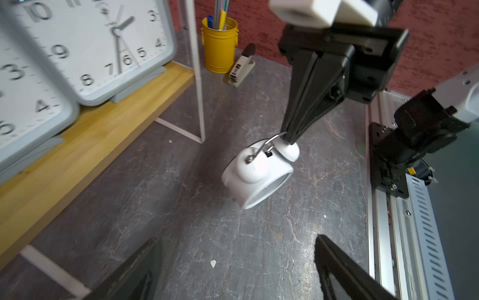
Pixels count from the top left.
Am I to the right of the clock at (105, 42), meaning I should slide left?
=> Yes.
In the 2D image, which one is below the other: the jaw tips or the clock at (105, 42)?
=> The jaw tips appear below the clock at (105, 42) in the 2D image.
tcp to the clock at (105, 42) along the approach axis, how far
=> I'd say 5.7 inches.
